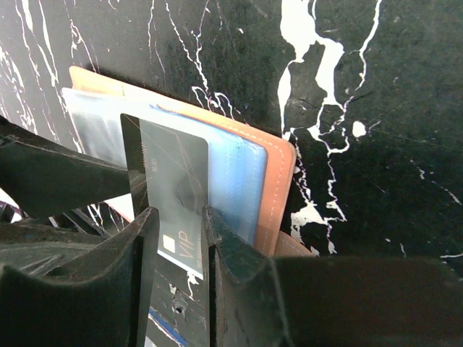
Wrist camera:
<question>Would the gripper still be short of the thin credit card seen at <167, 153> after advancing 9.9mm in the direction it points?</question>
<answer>yep</answer>
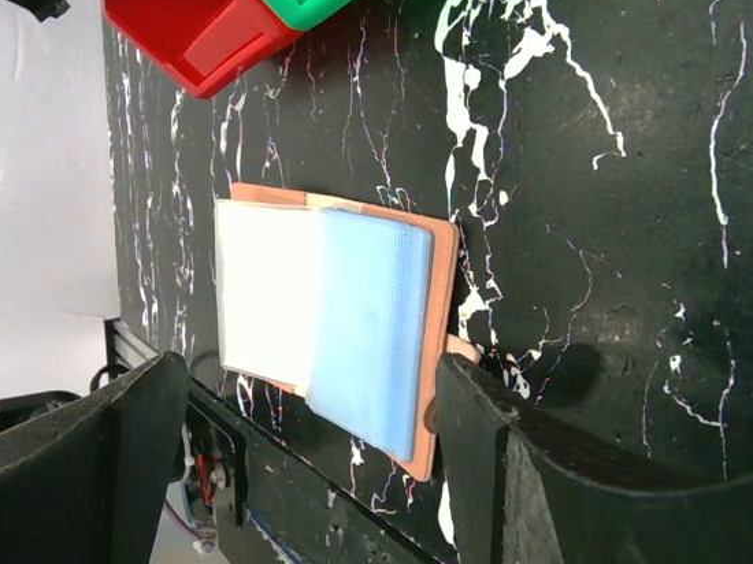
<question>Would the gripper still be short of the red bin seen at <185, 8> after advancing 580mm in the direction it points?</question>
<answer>nope</answer>
